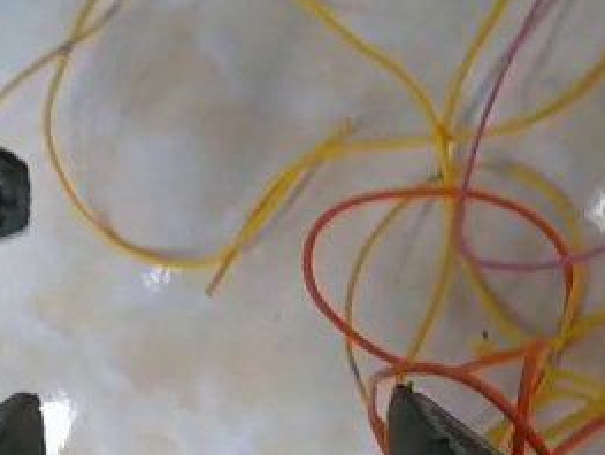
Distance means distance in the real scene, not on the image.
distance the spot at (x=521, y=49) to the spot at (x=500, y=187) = 2.9 cm.
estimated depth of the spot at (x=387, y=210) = 20.7 cm.
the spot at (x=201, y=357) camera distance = 22.9 cm.
